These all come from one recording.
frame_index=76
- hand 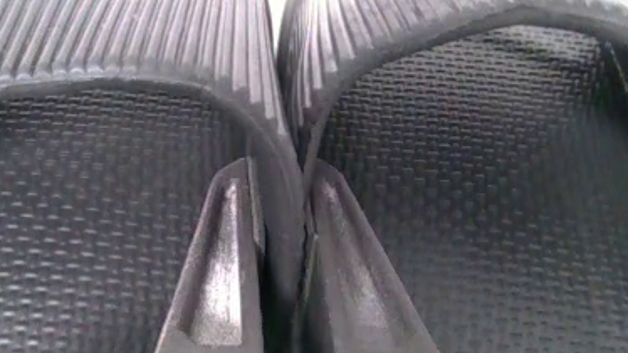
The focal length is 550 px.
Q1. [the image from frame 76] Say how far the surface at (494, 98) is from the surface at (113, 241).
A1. 11.4 centimeters

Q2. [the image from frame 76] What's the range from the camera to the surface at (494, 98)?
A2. 16.7 centimeters

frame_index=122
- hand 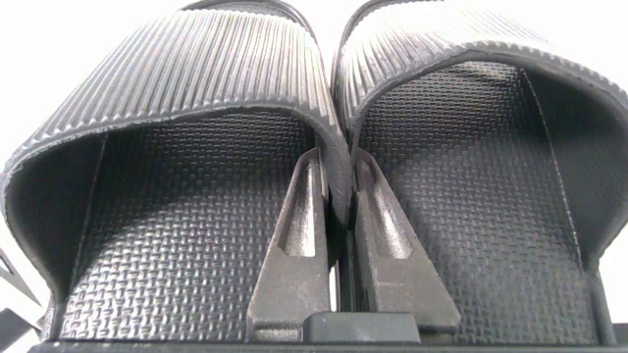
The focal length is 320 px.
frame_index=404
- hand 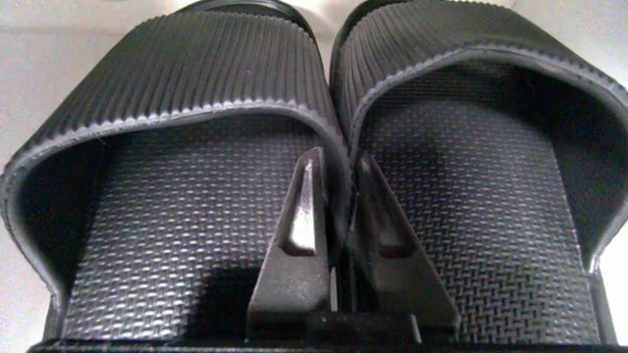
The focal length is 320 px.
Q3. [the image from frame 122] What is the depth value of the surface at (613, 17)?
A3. 31.8 centimeters

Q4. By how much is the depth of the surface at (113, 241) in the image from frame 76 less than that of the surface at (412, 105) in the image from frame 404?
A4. 3.1 centimeters

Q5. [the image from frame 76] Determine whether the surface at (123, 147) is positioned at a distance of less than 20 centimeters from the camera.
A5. yes

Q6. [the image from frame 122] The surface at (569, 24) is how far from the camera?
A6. 31.9 centimeters

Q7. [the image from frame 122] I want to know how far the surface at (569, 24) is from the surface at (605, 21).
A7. 3.4 centimeters

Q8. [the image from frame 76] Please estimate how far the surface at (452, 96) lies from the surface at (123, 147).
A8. 9.5 centimeters

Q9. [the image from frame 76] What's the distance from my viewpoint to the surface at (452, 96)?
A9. 16.6 centimeters

